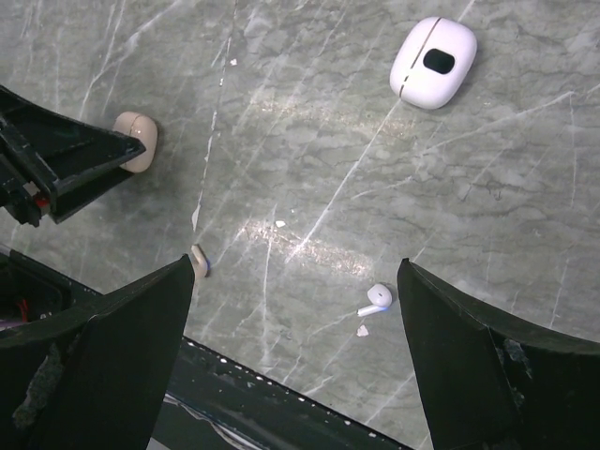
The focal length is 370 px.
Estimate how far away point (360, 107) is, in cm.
27.0
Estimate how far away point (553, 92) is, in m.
0.223
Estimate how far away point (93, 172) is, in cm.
27.7
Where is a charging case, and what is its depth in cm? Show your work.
Pixel: (436, 55)
Edge pixels: (401, 46), (464, 78)
Size in pixels = √((464 - 401)² + (78 - 46)²) = 71 px
Physical size ≈ 4.5 cm
Distance = focal length × physical size / size in pixels = 370 × 4.5 / 71 = 23.5 cm
